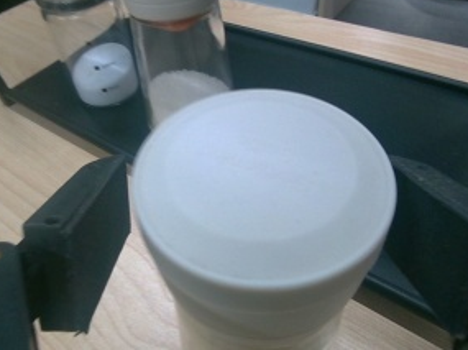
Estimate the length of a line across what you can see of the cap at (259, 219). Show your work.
True size ≈ 5.0 cm
Opposite edges: (137, 219), (391, 219)
Size in pixels = 391 − 137 = 254 px
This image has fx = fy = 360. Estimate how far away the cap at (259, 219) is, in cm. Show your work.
Distance from the camera = focal length × true size / size in pixels = 360 × 5.0 / 254 = 7.1 cm
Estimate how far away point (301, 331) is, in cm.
7.6
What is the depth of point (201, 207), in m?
0.074
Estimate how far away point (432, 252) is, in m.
0.076
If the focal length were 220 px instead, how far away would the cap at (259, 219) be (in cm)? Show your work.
Distance from the camera = focal length × true size / size in pixels = 220 × 5.0 / 254 = 4.3 cm
